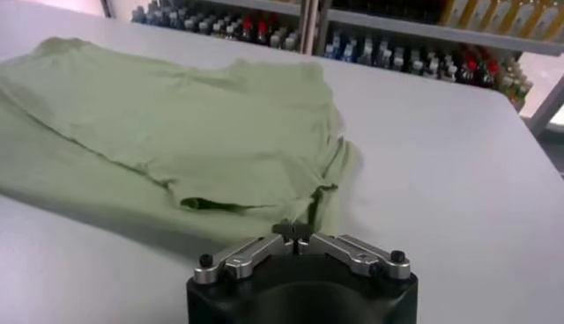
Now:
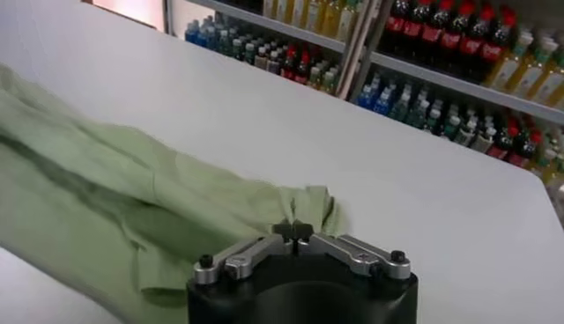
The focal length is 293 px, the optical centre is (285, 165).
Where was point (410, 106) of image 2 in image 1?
[373, 59]
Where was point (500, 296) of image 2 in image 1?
[487, 197]
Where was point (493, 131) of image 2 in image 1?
[455, 68]
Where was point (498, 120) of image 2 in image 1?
[457, 57]
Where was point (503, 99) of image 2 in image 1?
[458, 36]
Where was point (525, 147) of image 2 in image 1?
[485, 79]
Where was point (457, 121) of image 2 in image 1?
[420, 65]
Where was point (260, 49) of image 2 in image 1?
[214, 26]
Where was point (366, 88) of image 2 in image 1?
[328, 48]
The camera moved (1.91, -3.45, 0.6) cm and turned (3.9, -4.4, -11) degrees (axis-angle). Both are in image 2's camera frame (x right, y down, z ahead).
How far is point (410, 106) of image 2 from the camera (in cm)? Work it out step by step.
Same point in image 1: (373, 59)
Lens distortion: small
Without the rotation = (373, 59) rotated by (-3.9, 4.4, 11) degrees = (413, 99)
Shift in y = 99 - 106 = -7 px, too small to triangulate
Depth by eye ~ 128.4 cm
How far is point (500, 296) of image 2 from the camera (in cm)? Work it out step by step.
Same point in image 1: (487, 197)
Lens distortion: small
Without the rotation = (487, 197) rotated by (-3.9, 4.4, 11) degrees = (513, 263)
Shift in y = 263 - 296 = -33 px
Pixels from centre = 263 - 165 = 98 px
Depth = (focal length * move down - pixels from centre * move ahead) / shift = (293 * (-3.45) - 98 * 0.6) / (-33) = (-1010.85 - 58.8) / (-33) = -1069.65 / (-33) = 32.4 cm
